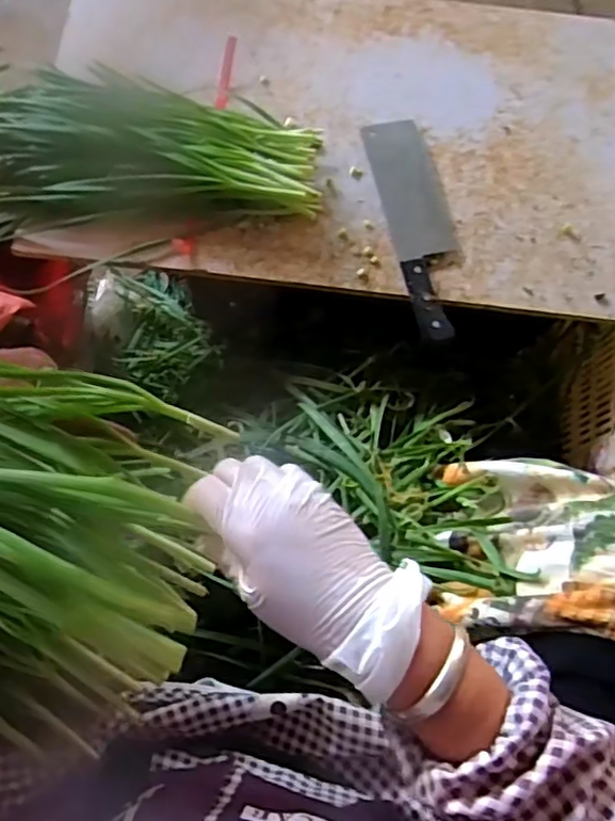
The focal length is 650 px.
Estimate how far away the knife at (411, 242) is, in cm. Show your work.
Edge pixels: (390, 121), (453, 337)
Actual size across the line of sight: about 24.3 cm
Apparent size = sqrt((453 - 390)^2 + (337 - 121)^2) = 225 px
Distance = focal length * actual size / apparent size = 650 * 24.3 / 225 = 70.2 cm
